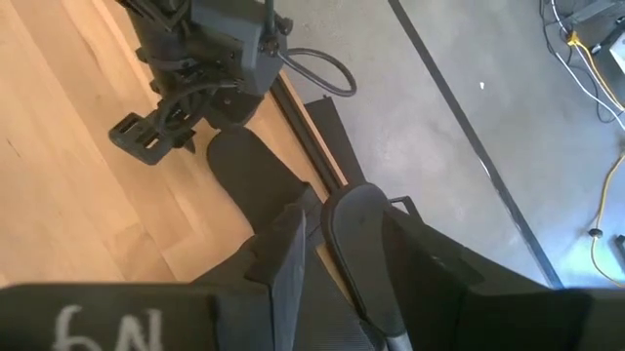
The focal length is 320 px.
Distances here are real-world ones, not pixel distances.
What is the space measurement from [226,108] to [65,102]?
232 millimetres

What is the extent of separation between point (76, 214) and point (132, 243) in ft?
0.233

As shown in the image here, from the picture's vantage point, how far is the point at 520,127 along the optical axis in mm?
1925

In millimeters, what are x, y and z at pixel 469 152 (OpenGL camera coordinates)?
(874, 118, -1743)

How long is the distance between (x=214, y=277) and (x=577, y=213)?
2572 mm

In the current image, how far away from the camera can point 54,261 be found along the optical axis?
361 millimetres

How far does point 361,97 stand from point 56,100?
1332 millimetres

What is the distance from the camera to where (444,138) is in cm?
170.1

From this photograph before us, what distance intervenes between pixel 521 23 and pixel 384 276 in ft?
8.214

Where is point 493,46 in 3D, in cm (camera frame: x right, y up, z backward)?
(114.3, 79.9, -196.4)

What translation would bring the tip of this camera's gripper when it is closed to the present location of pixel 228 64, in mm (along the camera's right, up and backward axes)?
(-79, 109, -153)

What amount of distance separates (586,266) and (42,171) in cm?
259.9

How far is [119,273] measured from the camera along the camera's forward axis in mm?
382

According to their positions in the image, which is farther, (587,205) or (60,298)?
(587,205)

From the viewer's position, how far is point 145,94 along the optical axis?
0.426 meters

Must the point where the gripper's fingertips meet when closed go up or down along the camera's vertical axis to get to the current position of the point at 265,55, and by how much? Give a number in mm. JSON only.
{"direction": "up", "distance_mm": 117}

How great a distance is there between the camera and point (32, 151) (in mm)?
371

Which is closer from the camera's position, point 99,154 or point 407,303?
point 407,303

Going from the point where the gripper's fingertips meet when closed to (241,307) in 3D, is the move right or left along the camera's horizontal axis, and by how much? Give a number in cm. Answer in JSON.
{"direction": "left", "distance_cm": 2.1}

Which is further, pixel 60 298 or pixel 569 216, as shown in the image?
pixel 569 216

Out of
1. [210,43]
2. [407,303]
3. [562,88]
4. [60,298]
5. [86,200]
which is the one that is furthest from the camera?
[562,88]

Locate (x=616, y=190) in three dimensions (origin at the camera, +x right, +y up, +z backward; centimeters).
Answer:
(208.8, -11.5, -214.4)

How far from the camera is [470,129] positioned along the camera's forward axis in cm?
177.4

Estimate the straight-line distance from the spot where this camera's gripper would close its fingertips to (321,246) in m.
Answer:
0.201

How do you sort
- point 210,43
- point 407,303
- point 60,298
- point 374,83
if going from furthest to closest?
point 374,83 > point 210,43 > point 407,303 > point 60,298

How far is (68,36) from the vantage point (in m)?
0.404

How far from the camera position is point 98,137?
398 millimetres
